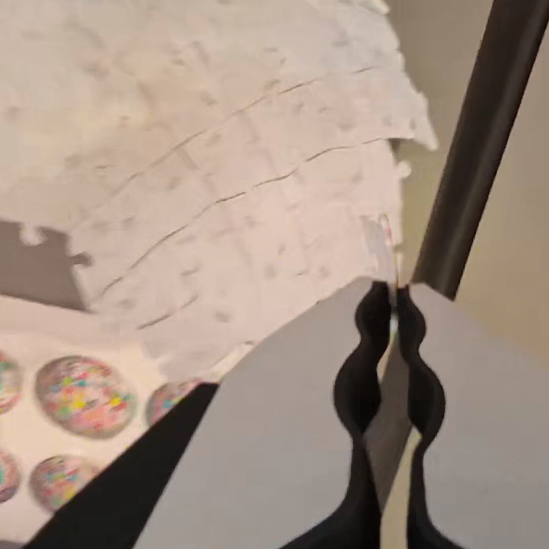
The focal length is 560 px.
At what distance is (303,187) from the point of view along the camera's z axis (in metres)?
0.174

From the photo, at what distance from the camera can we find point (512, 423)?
0.079 meters

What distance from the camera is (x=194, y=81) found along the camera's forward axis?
157 mm

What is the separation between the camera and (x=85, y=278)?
0.190 metres

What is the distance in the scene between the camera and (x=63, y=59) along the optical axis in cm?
15.5

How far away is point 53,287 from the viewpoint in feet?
0.878
